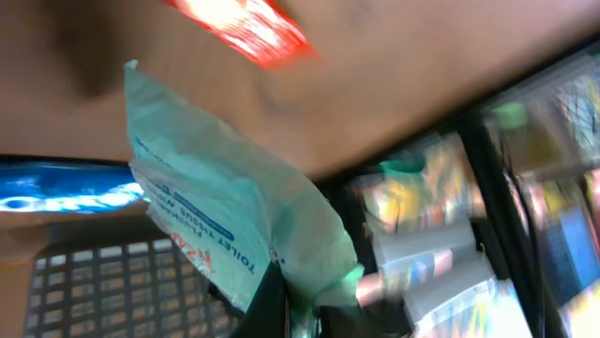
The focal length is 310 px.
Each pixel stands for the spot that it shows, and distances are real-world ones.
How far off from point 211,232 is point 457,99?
0.279m

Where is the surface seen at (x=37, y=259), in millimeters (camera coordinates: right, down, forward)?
(-342, 121, 397)

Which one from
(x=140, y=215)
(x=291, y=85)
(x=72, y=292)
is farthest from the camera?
(x=140, y=215)

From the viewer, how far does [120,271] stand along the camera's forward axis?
1.394ft

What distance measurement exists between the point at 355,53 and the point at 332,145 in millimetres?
174

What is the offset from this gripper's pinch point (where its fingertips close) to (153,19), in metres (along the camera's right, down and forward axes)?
(-0.058, -0.095, 0.027)

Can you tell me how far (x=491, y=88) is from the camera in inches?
11.20

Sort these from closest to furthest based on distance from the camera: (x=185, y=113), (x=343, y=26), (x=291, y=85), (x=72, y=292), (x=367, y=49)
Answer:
(x=185, y=113) < (x=343, y=26) < (x=367, y=49) < (x=291, y=85) < (x=72, y=292)

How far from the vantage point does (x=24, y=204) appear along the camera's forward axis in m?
0.217

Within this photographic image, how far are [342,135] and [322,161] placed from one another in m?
0.092

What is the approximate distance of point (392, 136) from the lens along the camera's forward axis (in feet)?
1.208

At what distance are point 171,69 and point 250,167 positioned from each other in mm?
97

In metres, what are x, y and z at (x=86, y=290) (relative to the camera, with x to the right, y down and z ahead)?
(-0.277, 0.161, 0.396)

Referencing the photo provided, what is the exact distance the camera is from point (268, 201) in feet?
0.278

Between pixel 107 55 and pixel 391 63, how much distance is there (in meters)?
0.160

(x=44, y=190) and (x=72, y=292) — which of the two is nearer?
(x=44, y=190)

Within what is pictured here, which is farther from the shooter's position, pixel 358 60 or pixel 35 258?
pixel 35 258

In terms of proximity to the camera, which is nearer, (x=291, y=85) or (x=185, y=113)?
(x=185, y=113)

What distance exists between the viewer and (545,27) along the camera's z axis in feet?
0.647

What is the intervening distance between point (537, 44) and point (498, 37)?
1.95 inches

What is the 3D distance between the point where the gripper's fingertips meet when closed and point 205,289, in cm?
44.1

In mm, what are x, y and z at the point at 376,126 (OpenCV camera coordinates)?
(82, -43, 315)

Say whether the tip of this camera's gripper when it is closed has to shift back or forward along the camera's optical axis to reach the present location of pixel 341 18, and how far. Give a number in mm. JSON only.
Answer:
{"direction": "forward", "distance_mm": 51}

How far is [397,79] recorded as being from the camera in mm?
222

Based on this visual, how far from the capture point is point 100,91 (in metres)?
0.159

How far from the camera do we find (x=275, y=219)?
0.084m

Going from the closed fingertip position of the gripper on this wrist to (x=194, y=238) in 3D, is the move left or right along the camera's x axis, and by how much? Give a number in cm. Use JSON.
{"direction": "left", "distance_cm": 3.5}
